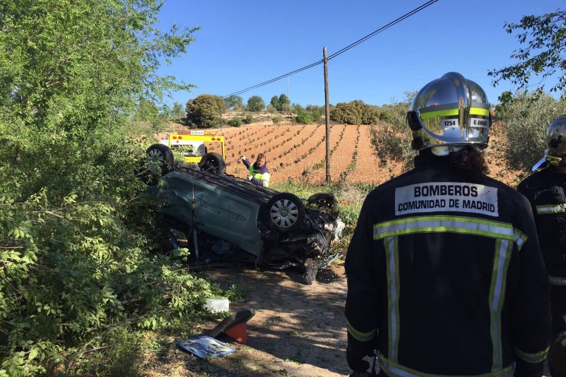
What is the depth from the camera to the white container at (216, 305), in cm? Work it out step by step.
Opposite edges: (203, 305), (229, 306)
Real size across the line of sight ≈ 31.3 cm
Size in pixels = sqrt((229 - 203)^2 + (306 - 305)^2) = 26 px
Focal length ≈ 410 px
Depth = focal length * real size / size in pixels = 410 * 31.3 / 26 = 493.6 cm
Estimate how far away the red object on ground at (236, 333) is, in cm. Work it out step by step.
Opposite edges: (224, 333), (247, 333)
Real size across the line of sight ≈ 24.0 cm
Size in pixels = 247 - 224 = 23 px
Depth = focal length * real size / size in pixels = 410 * 24.0 / 23 = 427.8 cm
